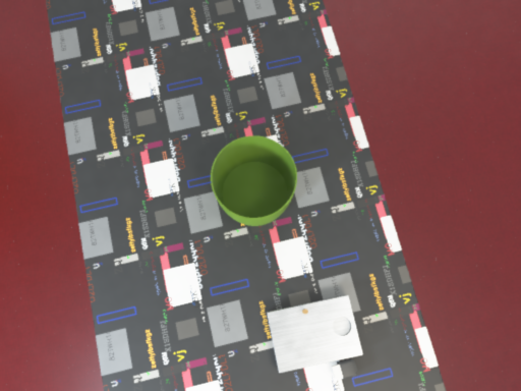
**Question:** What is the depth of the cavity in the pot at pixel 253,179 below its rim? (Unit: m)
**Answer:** 0.100

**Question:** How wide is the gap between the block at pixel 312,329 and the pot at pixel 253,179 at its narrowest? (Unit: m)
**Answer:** 0.137

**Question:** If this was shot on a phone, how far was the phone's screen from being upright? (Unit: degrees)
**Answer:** 76

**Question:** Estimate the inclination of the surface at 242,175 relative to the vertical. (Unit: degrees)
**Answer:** 90

